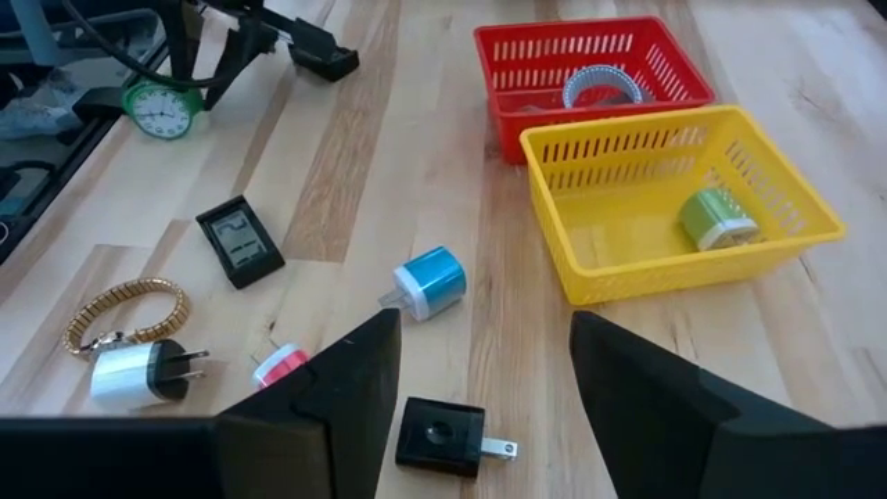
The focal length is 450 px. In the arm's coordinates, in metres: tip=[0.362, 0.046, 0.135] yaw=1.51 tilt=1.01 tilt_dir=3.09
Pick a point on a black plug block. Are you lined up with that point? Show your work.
Black plug block: pixel (442, 433)
Where the gripper would land, going straight down: (470, 449)
Offset right in the image ≈ -0.012 m
Offset up in the image ≈ 0.006 m
Image right, in the arm's axes = (cos(yaw), sin(yaw)) = (cos(1.51), sin(1.51)) = (0.061, 0.998)
Image up, in the arm's axes = (-sin(yaw), cos(yaw)) = (-0.998, 0.061)
Move = offset right × image right + offset up × image up = -0.012 × (0.061, 0.998) + 0.006 × (-0.998, 0.061) = (-0.007, -0.012) m
New position = tip + move = (0.362, 0.046) + (-0.007, -0.012) = (0.355, 0.034) m
Length of the move = √((-0.007)² + (-0.012)²) = 0.014 m
Lined up (within 0.02 m)? 0.014 < 0.02, so yes
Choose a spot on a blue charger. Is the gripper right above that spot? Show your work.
Blue charger: pixel (431, 282)
Where the gripper would land, going straight down: (470, 449)
Offset right in the image ≈ -0.018 m
Offset up in the image ≈ 0.089 m
Image right, in the arm's axes = (cos(yaw), sin(yaw)) = (cos(1.51), sin(1.51)) = (0.061, 0.998)
Image up, in the arm's axes = (-sin(yaw), cos(yaw)) = (-0.998, 0.061)
Move = offset right × image right + offset up × image up = -0.018 × (0.061, 0.998) + 0.089 × (-0.998, 0.061) = (-0.090, -0.013) m
New position = tip + move = (0.362, 0.046) + (-0.090, -0.013) = (0.272, 0.033) m
Length of the move = √((-0.090)² + (-0.013)²) = 0.091 m
Lined up (within 0.02 m)? 0.091 ≥ 0.02, so no
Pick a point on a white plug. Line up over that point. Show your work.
White plug: pixel (136, 368)
Where the gripper would land, going straight down: (470, 449)
Offset right in the image ≈ -0.170 m
Offset up in the image ≈ 0.040 m
Image right, in the arm's axes = (cos(yaw), sin(yaw)) = (cos(1.51), sin(1.51)) = (0.061, 0.998)
Image up, in the arm's axes = (-sin(yaw), cos(yaw)) = (-0.998, 0.061)
Move = offset right × image right + offset up × image up = -0.170 × (0.061, 0.998) + 0.040 × (-0.998, 0.061) = (-0.050, -0.167) m
New position = tip + move = (0.362, 0.046) + (-0.050, -0.167) = (0.312, -0.121) m
Length of the move = √((-0.050)² + (-0.167)²) = 0.174 m
Lined up already (within 0.02 m)? 0.174 ≥ 0.02, so no
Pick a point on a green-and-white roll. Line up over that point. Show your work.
Green-and-white roll: pixel (718, 219)
Where the gripper would land, going straight down: (470, 449)
Offset right in the image ≈ 0.158 m
Offset up in the image ≈ 0.131 m
Image right, in the arm's axes = (cos(yaw), sin(yaw)) = (cos(1.51), sin(1.51)) = (0.061, 0.998)
Image up, in the arm's axes = (-sin(yaw), cos(yaw)) = (-0.998, 0.061)
Move = offset right × image right + offset up × image up = 0.158 × (0.061, 0.998) + 0.131 × (-0.998, 0.061) = (-0.121, 0.166) m
New position = tip + move = (0.362, 0.046) + (-0.121, 0.166) = (0.241, 0.212) m
Length of the move = √((-0.121)² + 0.166²) = 0.205 m
Lined up already (within 0.02 m)? 0.205 ≥ 0.02, so no
